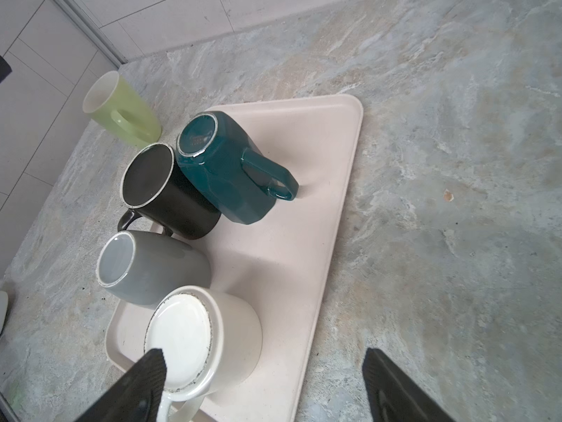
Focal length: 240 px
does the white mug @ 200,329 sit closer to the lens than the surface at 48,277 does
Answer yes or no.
yes
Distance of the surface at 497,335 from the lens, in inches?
About 7.6 in.
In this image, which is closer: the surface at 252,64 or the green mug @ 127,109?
Going with the green mug @ 127,109.
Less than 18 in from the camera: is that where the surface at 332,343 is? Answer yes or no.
yes
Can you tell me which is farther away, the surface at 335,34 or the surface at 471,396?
It's the surface at 335,34.
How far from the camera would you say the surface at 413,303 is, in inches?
About 8.6 in from the camera.
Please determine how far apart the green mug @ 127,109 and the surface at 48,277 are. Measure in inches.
It's about 13.5 in.
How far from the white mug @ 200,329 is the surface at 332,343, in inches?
They're about 4.9 in apart.
